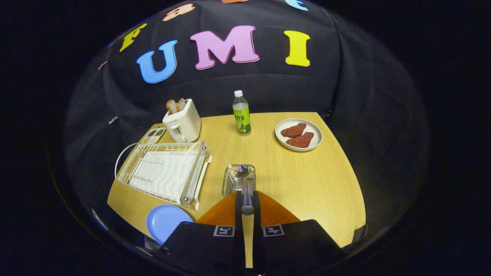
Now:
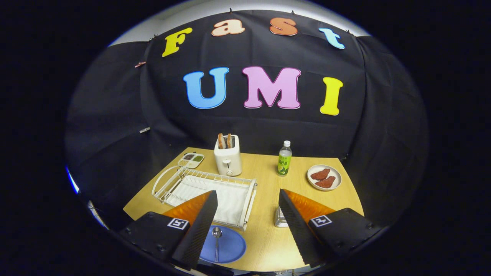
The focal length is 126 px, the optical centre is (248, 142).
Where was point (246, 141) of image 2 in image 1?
[206, 104]
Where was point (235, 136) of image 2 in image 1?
[189, 100]
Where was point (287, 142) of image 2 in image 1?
[238, 92]
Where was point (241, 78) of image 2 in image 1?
[189, 44]
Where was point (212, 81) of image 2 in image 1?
[162, 55]
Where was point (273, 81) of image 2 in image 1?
[223, 39]
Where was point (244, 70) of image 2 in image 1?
[192, 37]
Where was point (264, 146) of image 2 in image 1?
[225, 106]
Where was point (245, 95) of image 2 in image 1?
[196, 58]
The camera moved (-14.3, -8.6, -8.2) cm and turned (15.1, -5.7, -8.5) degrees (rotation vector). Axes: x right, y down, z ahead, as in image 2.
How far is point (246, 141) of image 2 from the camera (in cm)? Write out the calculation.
Match in image 1: (206, 104)
Lens distortion: too large to triangulate
Estimated depth ≈ 86.7 cm
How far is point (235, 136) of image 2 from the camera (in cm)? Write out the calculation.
Match in image 1: (189, 100)
Lens distortion: too large to triangulate
Estimated depth ≈ 72.5 cm
